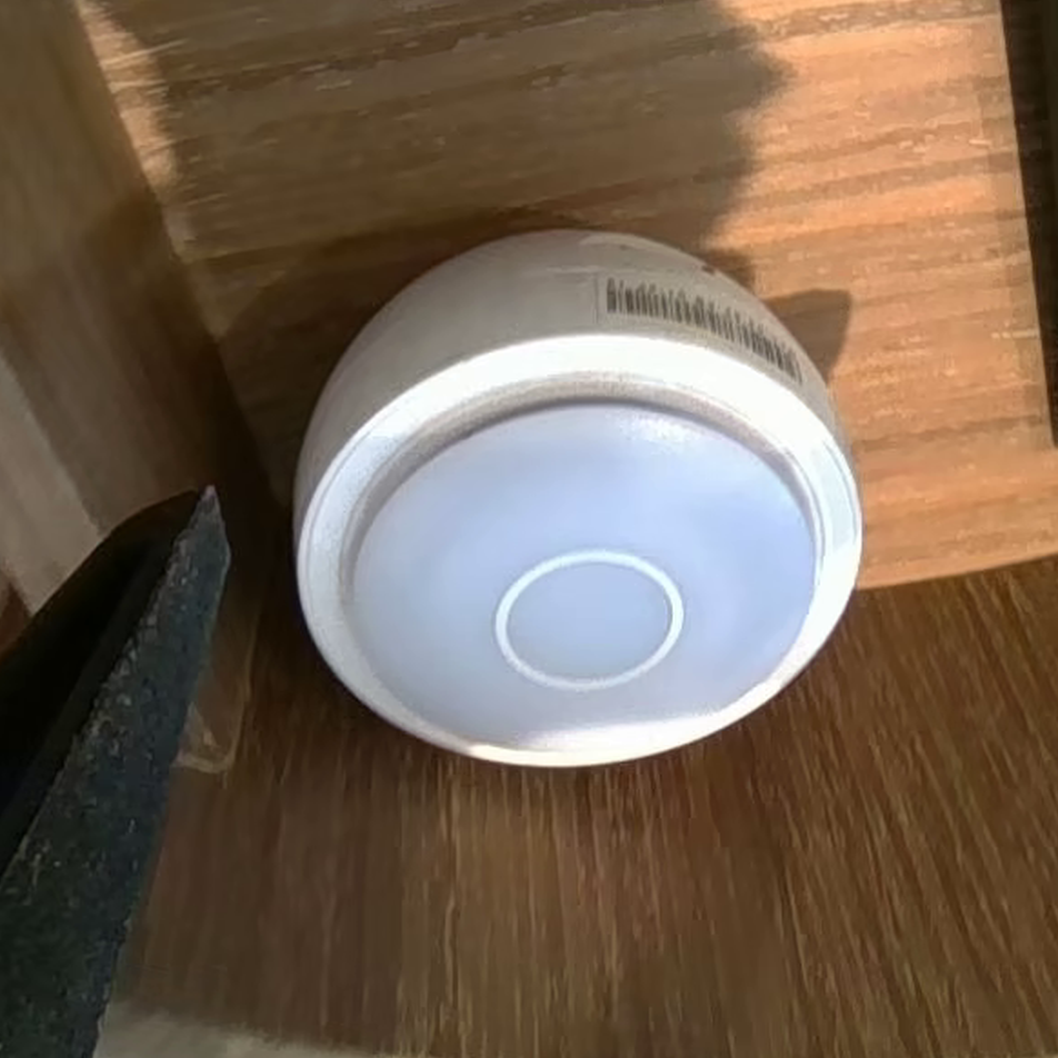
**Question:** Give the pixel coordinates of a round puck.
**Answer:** <577, 517>

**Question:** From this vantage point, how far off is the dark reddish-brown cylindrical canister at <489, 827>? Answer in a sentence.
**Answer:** I can't tell, because I don't see any dark reddish-brown cylindrical canister.

